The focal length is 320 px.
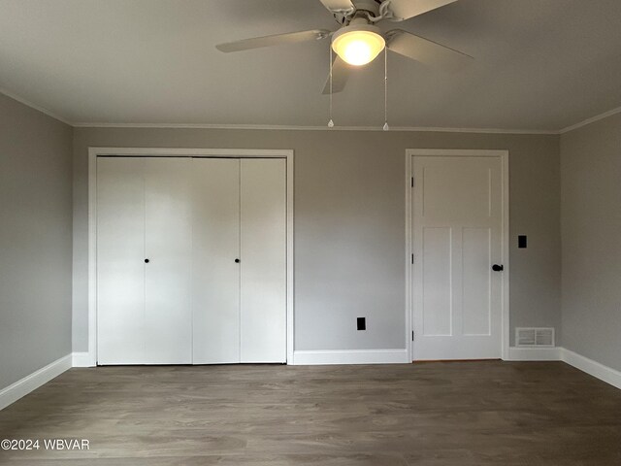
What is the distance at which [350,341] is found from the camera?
2.97 metres

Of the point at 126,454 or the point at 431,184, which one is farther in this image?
the point at 431,184

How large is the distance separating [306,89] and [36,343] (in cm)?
282

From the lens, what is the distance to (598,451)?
1798 mm

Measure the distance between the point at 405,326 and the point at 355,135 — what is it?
1842 mm

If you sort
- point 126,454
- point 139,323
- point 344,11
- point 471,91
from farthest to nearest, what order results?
point 139,323
point 471,91
point 126,454
point 344,11

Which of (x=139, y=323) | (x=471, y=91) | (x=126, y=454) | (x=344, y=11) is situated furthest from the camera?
(x=139, y=323)

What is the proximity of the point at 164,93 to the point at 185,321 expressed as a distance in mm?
1922

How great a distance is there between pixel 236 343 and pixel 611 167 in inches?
138

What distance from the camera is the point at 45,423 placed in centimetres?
204

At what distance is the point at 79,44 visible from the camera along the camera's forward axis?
166 cm

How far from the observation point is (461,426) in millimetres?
2014

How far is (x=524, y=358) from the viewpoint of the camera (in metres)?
3.02

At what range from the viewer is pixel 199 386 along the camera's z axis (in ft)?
8.33

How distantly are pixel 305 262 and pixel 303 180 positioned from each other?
0.76 meters

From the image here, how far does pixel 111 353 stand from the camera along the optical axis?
2.90 m

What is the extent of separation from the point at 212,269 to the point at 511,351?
2918 millimetres

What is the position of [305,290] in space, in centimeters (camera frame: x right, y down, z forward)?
(-5, 54, 296)

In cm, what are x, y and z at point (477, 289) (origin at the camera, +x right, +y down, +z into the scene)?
(159, 54, 304)

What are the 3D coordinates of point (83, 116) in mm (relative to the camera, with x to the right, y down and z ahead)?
(-1928, -987, 2719)

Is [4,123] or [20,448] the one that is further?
[4,123]

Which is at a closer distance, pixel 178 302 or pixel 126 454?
pixel 126 454

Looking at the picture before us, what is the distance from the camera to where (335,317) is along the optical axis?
9.74 ft
